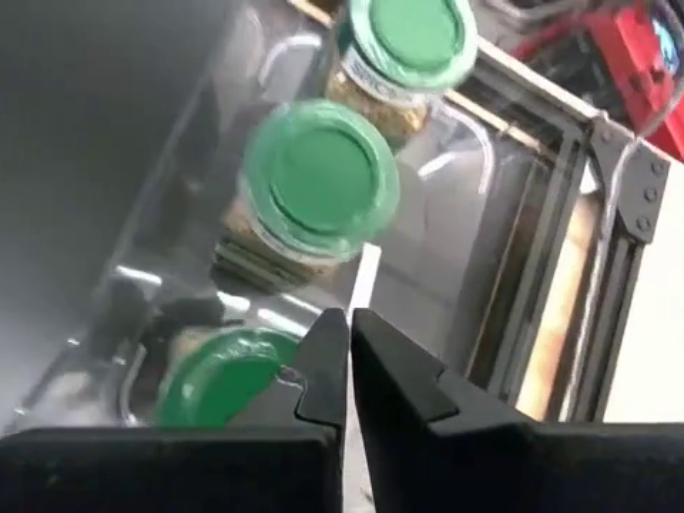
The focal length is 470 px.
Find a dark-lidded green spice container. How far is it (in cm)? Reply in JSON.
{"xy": [402, 56], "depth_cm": 14.5}
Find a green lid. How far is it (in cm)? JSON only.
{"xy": [319, 170], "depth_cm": 13.3}
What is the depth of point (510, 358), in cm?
25.6
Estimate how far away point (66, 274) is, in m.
0.212
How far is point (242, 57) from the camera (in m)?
0.251
